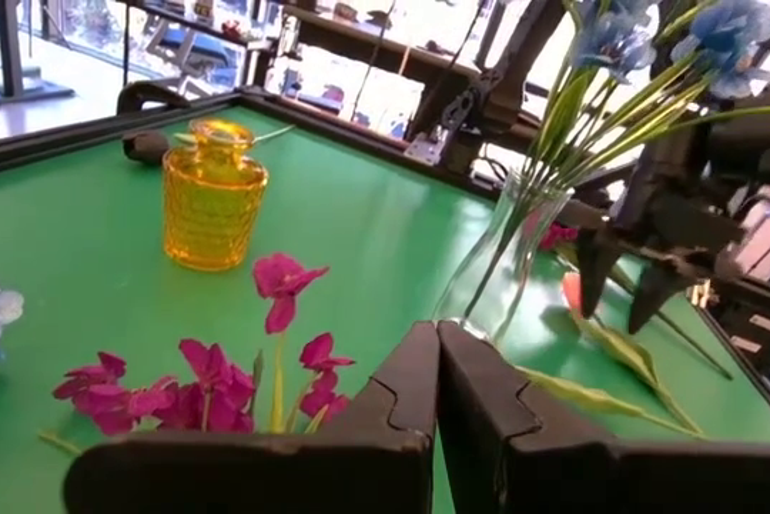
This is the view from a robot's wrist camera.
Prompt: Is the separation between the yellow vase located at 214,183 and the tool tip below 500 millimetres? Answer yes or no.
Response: Yes

